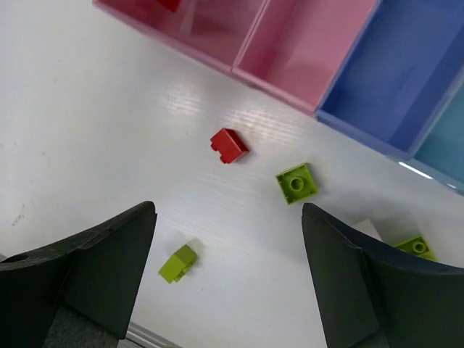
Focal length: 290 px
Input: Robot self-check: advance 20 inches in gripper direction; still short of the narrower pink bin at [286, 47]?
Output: No
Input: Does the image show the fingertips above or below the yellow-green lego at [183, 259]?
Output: Above
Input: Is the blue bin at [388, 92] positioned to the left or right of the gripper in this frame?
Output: Right
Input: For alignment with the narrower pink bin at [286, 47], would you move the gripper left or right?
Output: Right
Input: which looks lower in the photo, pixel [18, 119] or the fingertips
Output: The fingertips
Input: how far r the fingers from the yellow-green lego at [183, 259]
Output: 7.5 inches
